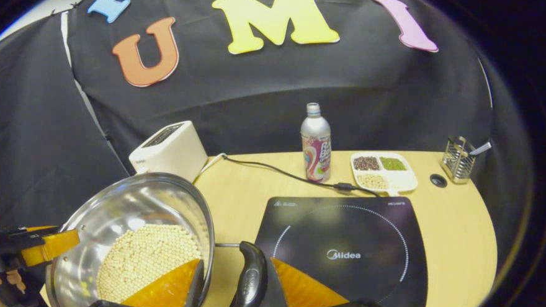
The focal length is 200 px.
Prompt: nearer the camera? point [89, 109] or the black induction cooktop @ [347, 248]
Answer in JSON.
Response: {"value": "black induction cooktop @ [347, 248]"}

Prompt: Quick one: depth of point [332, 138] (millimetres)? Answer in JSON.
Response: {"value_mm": 696}

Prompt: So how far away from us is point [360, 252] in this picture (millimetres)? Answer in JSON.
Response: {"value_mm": 233}

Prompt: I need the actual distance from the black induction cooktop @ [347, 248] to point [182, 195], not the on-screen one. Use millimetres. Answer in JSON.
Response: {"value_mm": 247}

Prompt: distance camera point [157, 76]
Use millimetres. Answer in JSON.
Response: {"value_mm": 621}

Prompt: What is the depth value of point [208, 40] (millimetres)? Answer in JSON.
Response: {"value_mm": 569}

